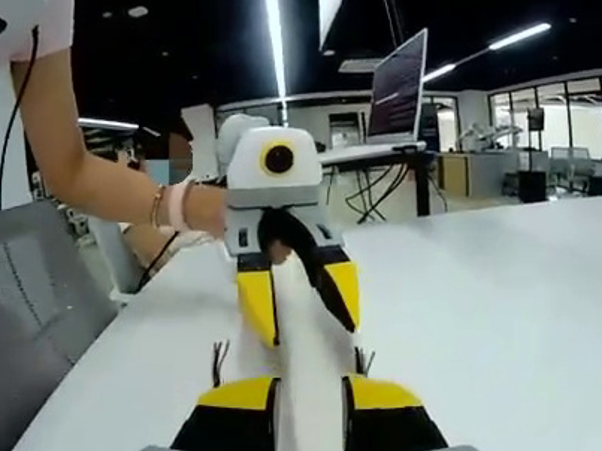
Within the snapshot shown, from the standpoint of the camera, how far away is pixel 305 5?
2868 mm

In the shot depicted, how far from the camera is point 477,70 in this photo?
4.85 meters

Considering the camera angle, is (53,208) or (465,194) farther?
(465,194)

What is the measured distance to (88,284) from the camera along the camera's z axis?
309 millimetres

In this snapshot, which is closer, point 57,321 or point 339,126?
point 57,321

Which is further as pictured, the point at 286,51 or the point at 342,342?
the point at 286,51

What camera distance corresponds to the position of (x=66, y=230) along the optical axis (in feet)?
1.00

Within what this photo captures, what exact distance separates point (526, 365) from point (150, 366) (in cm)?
29.4

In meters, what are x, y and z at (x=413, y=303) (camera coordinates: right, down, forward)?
(0.109, 0.075, 0.286)

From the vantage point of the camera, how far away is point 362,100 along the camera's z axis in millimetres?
5530

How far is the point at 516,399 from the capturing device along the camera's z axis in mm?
139

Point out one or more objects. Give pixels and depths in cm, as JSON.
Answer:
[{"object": "laptop", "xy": [399, 70], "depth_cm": 63.4}]

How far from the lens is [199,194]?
0.32 meters

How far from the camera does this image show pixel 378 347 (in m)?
0.23

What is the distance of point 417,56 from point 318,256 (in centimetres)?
53.2

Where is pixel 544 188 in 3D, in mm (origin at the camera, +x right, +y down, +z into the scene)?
(3417, -558, 3451)

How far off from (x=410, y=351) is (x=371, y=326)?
0.166ft

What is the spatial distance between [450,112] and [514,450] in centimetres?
622.0
